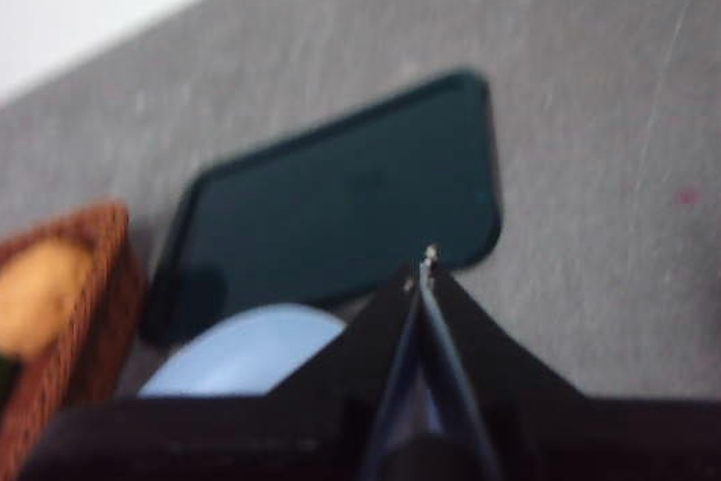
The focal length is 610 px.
Input: 4 inches forward along the gripper axis — would that still leave it short of the wicker basket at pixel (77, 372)? Write 1 for yes and 0 for no.
Output: 1
Input: The wicker basket: lateral and vertical shift needed to align the TCP? Use inches.
Output: left by 8.2 inches, down by 7.2 inches
